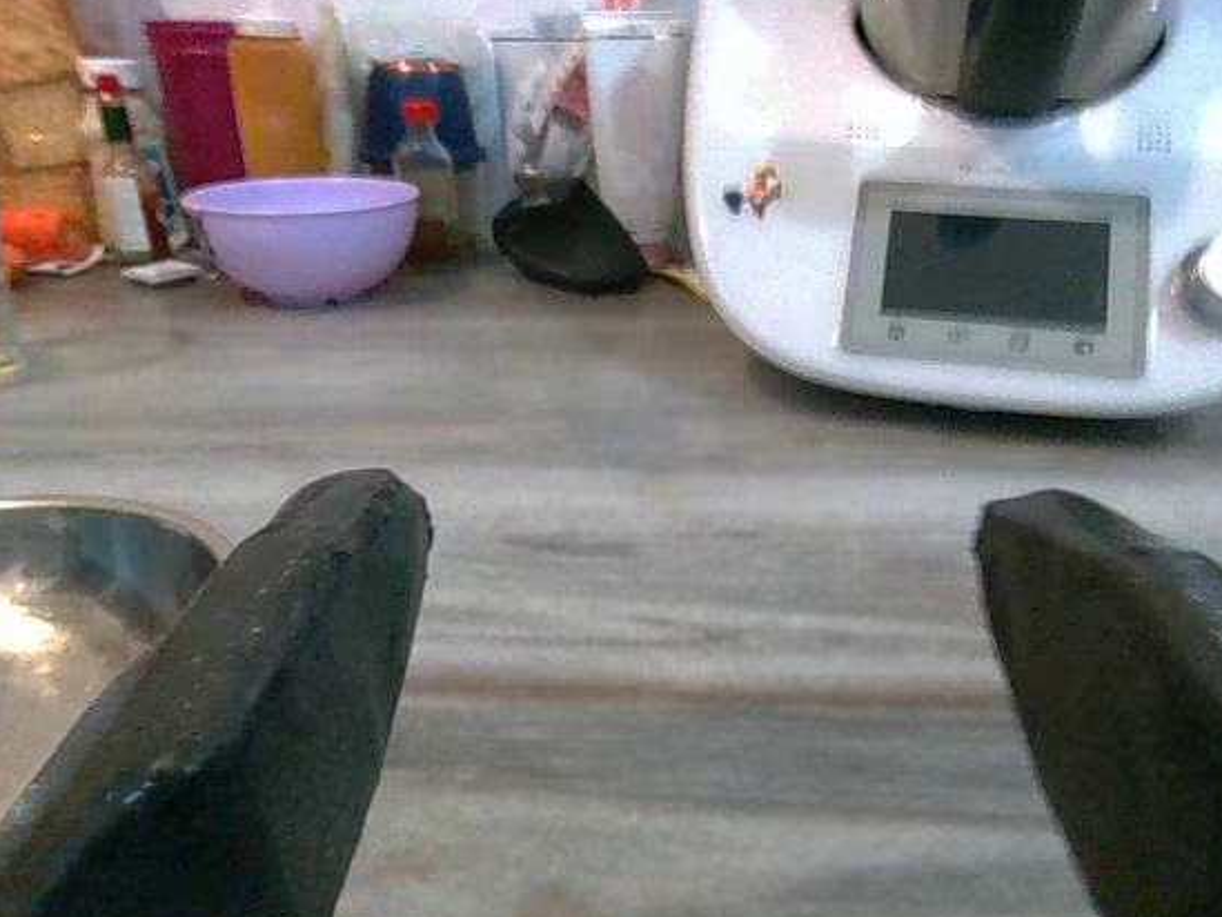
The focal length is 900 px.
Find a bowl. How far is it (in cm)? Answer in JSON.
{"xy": [317, 239], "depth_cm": 52.7}
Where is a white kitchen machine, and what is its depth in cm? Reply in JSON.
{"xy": [1025, 181], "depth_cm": 39.4}
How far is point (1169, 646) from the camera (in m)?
0.07
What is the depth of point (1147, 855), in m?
0.07
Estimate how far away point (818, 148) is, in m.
0.42
